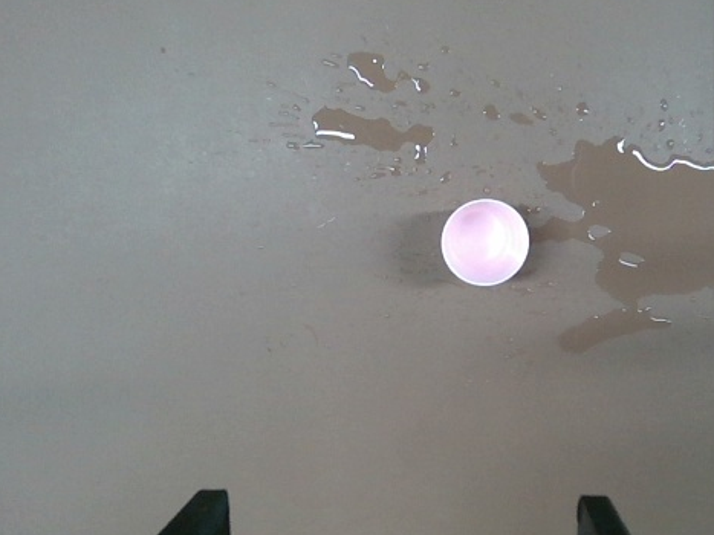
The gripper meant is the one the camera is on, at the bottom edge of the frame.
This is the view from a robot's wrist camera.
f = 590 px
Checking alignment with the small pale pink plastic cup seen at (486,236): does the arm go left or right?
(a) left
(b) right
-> b
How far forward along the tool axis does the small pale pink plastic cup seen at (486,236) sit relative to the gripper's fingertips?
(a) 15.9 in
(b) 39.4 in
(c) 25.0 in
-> a
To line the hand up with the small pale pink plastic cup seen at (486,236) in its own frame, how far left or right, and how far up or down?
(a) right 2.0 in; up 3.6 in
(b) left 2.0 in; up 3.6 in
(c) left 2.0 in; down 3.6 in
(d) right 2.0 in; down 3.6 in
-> a
